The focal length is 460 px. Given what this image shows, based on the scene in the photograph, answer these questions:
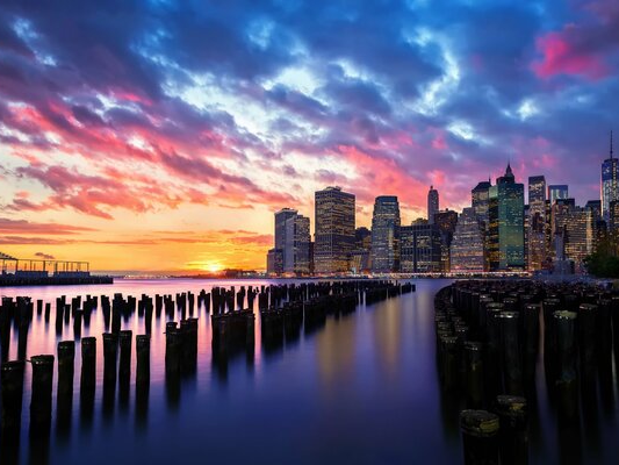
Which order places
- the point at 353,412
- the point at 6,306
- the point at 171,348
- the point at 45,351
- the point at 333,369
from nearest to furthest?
the point at 353,412 < the point at 171,348 < the point at 333,369 < the point at 45,351 < the point at 6,306

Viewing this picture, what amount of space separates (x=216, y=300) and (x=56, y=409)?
28.3m

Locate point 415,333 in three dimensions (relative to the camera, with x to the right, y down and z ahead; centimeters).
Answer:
(574, 548, 2509)

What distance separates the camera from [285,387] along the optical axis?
44.2 ft

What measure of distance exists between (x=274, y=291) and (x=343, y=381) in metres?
31.4

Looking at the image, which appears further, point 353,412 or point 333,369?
point 333,369

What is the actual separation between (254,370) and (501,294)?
49.4 ft

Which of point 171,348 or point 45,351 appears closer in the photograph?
point 171,348

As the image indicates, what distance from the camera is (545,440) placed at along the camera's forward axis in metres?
8.49

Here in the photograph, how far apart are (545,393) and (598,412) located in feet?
5.11

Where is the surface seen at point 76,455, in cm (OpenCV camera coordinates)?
(-420, 401, 839)

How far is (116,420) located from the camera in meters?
10.1

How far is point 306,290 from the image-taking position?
57.8m

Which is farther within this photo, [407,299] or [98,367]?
[407,299]

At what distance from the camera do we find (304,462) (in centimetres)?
803

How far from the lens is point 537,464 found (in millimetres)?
7487

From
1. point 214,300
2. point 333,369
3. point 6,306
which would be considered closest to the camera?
point 333,369

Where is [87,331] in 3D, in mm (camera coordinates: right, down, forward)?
(-12045, 5414, 25291)

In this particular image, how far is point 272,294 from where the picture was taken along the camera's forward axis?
44.4 metres

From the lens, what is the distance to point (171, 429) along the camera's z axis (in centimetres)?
976

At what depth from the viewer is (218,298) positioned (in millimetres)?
39242

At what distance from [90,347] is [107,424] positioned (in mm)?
2255

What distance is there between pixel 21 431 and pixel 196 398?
401cm
